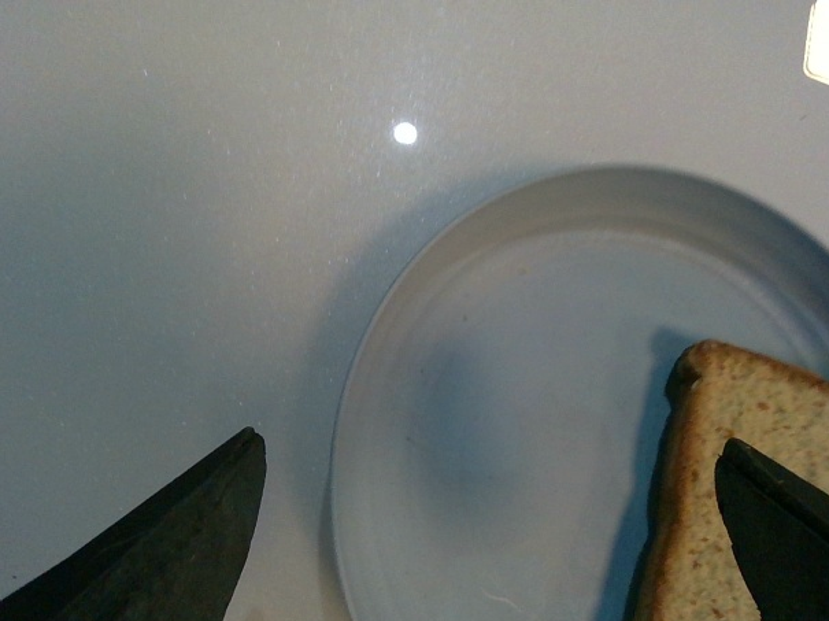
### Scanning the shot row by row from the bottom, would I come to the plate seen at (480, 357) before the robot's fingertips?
no

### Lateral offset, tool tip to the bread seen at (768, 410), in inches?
right 4 inches

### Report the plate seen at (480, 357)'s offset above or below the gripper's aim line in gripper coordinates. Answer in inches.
down 1 inch

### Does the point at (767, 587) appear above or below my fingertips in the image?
below

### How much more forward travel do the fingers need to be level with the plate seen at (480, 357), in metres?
0.08 metres

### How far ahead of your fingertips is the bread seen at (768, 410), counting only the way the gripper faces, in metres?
0.06 metres

